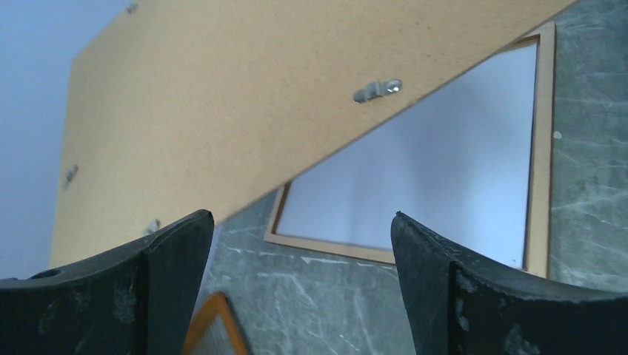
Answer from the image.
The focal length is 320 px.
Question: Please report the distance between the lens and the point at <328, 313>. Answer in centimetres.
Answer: The point at <328, 313> lies at roughly 46.9 cm from the camera.

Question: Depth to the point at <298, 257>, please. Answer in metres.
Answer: The distance between the lens and the point at <298, 257> is 0.553 m.

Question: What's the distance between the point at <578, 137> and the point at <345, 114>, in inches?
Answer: Between the point at <578, 137> and the point at <345, 114>, the distance is 13.3 in.

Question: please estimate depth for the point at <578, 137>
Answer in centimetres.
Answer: The depth of the point at <578, 137> is 35.2 cm.

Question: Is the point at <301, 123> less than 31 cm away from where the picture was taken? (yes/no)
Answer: Yes.

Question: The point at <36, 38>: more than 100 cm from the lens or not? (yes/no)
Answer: No.

